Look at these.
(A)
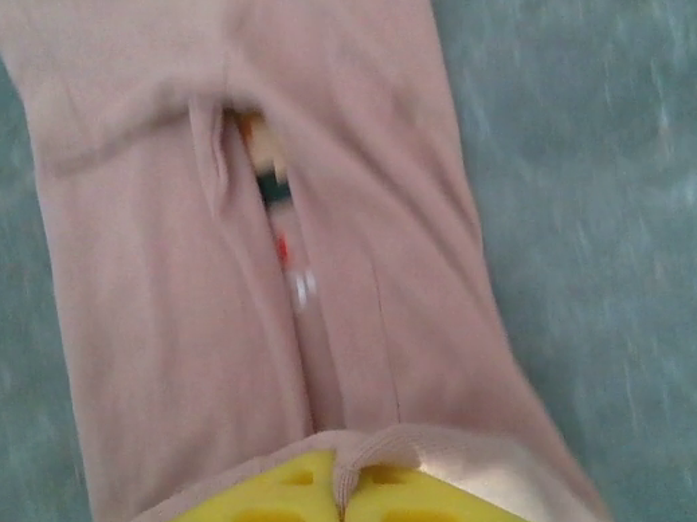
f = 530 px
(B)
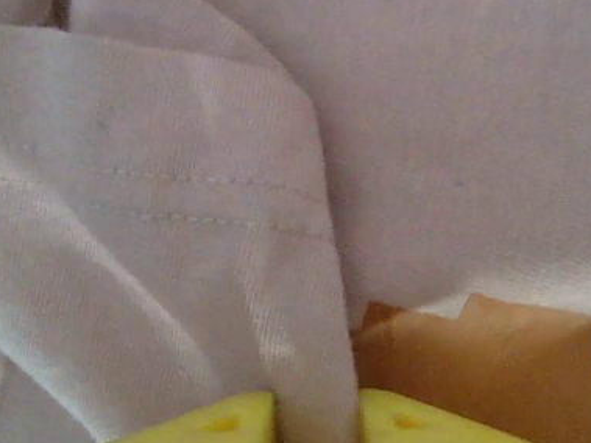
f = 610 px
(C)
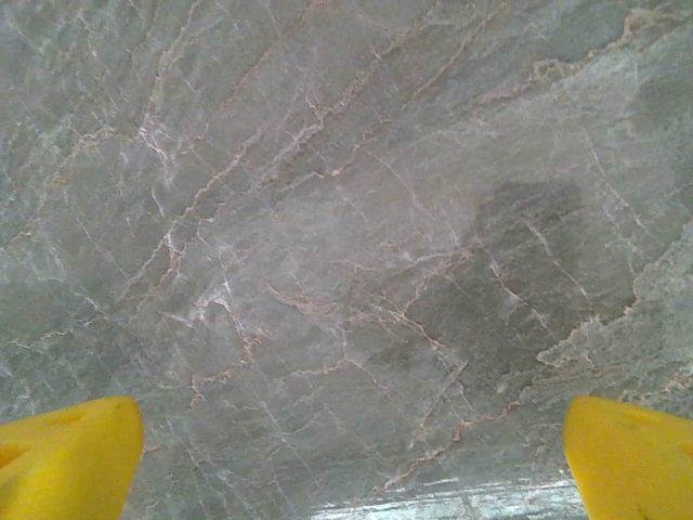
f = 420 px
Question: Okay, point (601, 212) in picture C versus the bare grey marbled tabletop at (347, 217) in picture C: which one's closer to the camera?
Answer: point (601, 212) in picture C

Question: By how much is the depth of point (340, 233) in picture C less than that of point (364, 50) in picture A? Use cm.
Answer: 9.2 cm

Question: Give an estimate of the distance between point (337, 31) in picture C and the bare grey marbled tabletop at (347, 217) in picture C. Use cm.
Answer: 6.0 cm

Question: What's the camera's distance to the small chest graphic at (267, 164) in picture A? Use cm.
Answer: 24.7 cm

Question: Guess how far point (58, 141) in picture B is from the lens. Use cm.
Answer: 10.2 cm

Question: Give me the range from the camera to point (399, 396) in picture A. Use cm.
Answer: 21.5 cm

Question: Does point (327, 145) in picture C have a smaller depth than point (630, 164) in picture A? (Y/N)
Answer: Y

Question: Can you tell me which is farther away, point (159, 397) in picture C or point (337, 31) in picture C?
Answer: point (159, 397) in picture C

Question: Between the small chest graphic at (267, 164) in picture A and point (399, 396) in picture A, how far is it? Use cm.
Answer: 12.1 cm

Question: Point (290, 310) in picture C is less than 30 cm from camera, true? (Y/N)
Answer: Y

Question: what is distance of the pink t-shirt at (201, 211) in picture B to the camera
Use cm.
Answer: 9.6 cm

